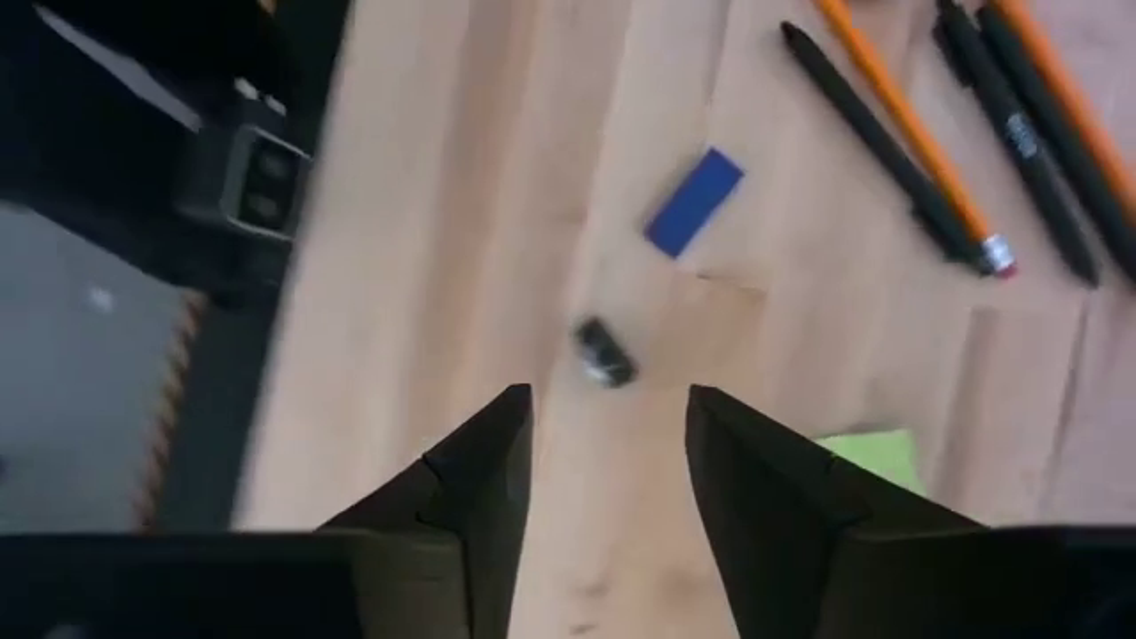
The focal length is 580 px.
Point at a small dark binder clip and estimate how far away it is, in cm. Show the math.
Location: (604, 352)
Opposite edges: (578, 327), (623, 384)
Apparent size = √((623 - 578)² + (384 - 327)²) = 73 px
True size ≈ 3.3 cm
Depth = focal length × true size / apparent size = 580 × 3.3 / 73 = 26.2 cm
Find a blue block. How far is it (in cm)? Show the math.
Location: (691, 201)
Opposite edges: (657, 245), (729, 158)
Apparent size = √((729 - 657)² + (245 - 158)²) = 113 px
True size ≈ 5.1 cm
Depth = focal length × true size / apparent size = 580 × 5.1 / 113 = 26.2 cm
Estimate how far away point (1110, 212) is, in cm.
24.3
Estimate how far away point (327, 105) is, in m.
0.29
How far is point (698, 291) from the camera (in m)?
0.27
